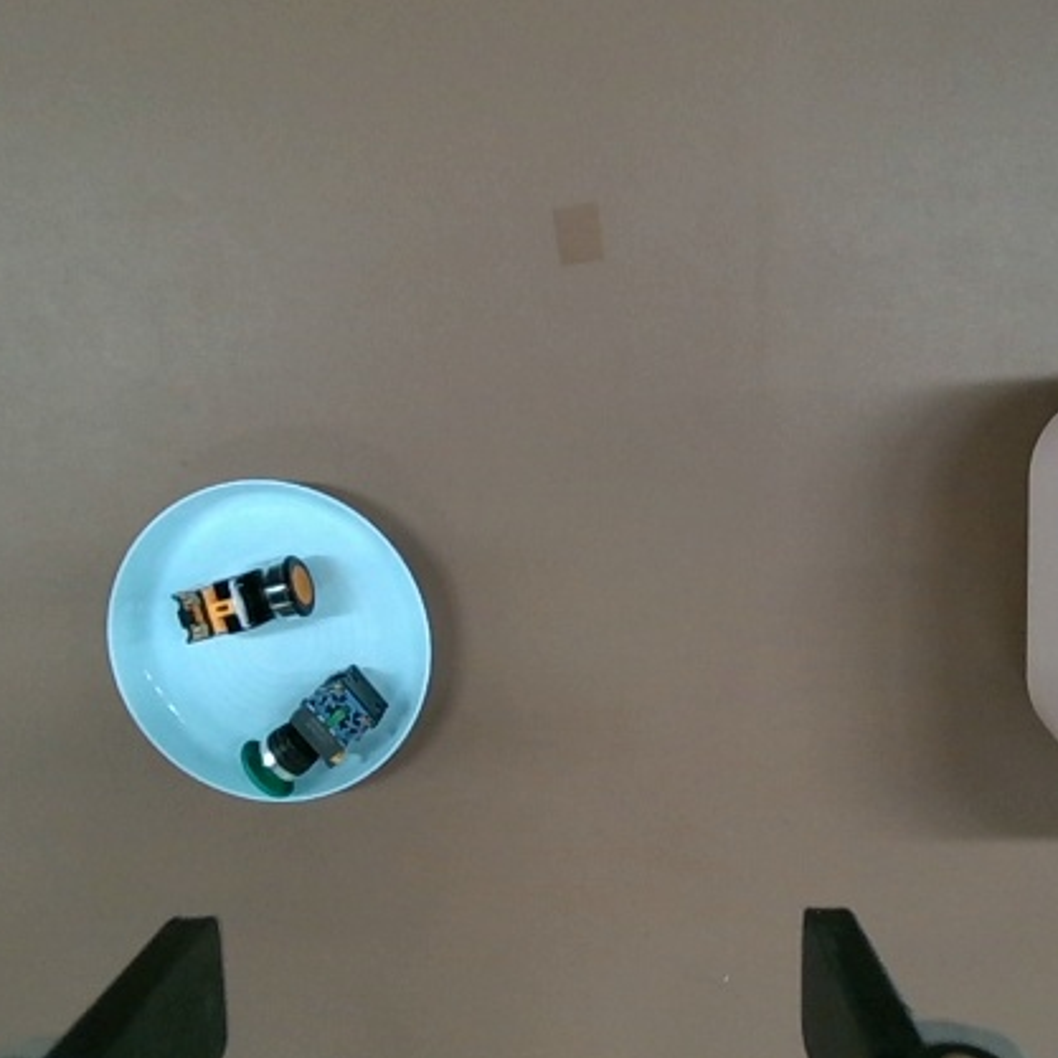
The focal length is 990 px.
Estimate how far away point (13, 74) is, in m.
0.522
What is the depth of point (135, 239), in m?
0.532
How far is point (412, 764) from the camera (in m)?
0.573
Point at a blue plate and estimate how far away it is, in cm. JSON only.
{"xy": [173, 691], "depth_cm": 57.3}
